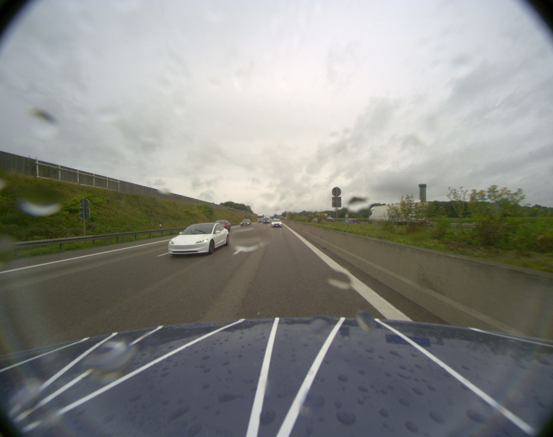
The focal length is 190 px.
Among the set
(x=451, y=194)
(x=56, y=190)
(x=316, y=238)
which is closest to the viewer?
(x=451, y=194)

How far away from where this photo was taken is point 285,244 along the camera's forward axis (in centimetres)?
1233

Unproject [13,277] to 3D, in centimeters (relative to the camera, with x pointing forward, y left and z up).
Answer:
(647, 880, -189)

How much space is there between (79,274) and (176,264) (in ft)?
9.64

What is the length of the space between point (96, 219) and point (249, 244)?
1756 cm

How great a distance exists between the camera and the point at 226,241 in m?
11.5

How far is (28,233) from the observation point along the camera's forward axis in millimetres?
12962

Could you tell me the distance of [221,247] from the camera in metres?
10.7

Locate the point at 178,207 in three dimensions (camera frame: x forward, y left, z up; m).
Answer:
(42.68, 21.71, 2.84)

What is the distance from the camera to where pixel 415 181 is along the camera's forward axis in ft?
113

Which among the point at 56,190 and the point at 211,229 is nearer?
the point at 211,229

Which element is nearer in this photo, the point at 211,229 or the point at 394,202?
the point at 211,229

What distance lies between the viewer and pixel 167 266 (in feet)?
24.0

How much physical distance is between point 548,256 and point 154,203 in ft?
137

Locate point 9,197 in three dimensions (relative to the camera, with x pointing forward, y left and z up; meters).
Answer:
(14.76, 20.35, 1.78)

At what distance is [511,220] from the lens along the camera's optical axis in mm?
3737

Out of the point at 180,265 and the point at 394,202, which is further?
the point at 394,202

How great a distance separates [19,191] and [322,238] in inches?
945

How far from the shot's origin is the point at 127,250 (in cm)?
1176

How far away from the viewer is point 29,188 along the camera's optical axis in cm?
1694

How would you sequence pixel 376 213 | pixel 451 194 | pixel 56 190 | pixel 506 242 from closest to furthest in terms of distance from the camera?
pixel 506 242, pixel 451 194, pixel 56 190, pixel 376 213

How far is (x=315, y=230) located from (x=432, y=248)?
8.53 metres

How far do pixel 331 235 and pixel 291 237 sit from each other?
776 centimetres
